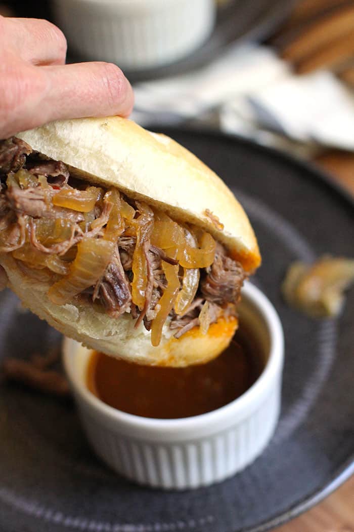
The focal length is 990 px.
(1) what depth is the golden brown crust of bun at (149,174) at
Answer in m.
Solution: 0.356 metres
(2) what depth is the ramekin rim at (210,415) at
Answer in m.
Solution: 0.406 metres
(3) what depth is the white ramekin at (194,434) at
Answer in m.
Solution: 0.409 metres
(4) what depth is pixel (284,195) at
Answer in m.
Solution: 0.577 metres
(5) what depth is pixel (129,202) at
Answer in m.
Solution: 0.364 metres
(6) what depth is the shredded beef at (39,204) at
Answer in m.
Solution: 0.344 metres
